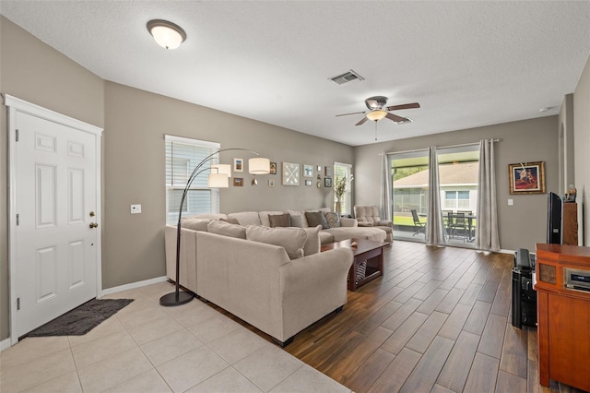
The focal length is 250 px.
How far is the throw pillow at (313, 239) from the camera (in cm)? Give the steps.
Endpoints: (312, 227), (312, 254)
Actual size ≈ 27.7 cm
Apparent size = 254 - 227 = 27 px
Depth = focal length × actual size / apparent size = 250 × 27.7 / 27 = 256.5 cm
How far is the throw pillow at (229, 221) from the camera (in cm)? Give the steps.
Endpoints: (219, 219), (239, 223)
Actual size ≈ 35.4 cm
Apparent size = √((239 - 219)² + (223 - 219)²) = 20 px
Depth = focal length × actual size / apparent size = 250 × 35.4 / 20 = 442.5 cm
